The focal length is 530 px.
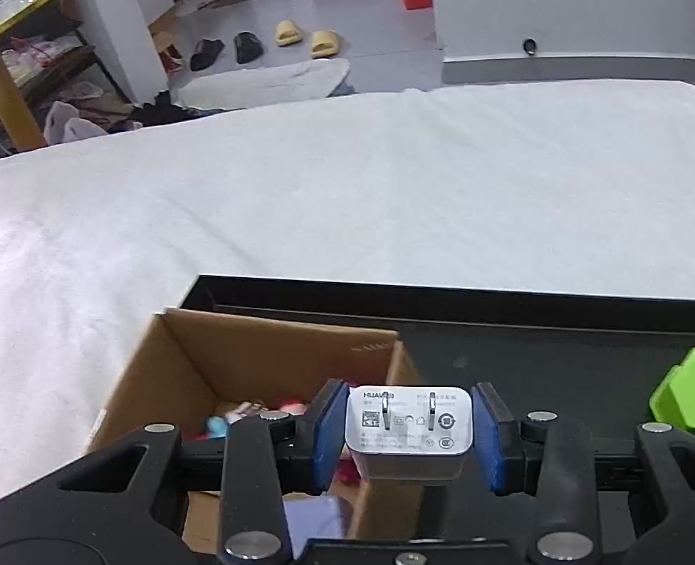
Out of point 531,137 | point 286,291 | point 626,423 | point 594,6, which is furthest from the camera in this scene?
point 594,6

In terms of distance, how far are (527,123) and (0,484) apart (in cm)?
61.5

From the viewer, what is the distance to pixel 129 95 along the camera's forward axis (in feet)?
5.766

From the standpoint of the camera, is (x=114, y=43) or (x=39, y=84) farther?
(x=114, y=43)

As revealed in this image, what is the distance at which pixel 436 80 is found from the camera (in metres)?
1.558

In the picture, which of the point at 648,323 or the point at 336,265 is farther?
the point at 336,265

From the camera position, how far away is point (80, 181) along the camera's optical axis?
69.0 cm

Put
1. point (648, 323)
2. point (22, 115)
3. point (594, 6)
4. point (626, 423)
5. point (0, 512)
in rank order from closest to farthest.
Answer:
1. point (0, 512)
2. point (626, 423)
3. point (648, 323)
4. point (22, 115)
5. point (594, 6)

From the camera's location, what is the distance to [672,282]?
34.6 centimetres

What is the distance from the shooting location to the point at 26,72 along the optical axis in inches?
53.36

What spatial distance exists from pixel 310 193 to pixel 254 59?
1.689m

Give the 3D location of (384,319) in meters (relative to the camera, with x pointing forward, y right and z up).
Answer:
(0.391, 0.027, -0.027)

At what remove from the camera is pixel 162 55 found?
6.589ft

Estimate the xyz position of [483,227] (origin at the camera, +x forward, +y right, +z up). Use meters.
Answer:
(0.437, 0.114, 0.046)

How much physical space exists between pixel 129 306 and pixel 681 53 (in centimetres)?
160.1

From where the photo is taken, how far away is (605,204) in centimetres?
41.5

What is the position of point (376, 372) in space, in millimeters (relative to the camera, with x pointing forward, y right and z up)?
(277, 15, -47)

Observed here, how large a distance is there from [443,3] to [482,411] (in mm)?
1548

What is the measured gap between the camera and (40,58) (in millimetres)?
1412

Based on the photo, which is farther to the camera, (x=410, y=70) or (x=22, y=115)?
(x=410, y=70)

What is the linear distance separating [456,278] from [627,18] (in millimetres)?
1337

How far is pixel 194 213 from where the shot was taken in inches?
21.74

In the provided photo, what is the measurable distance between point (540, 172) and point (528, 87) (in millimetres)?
163
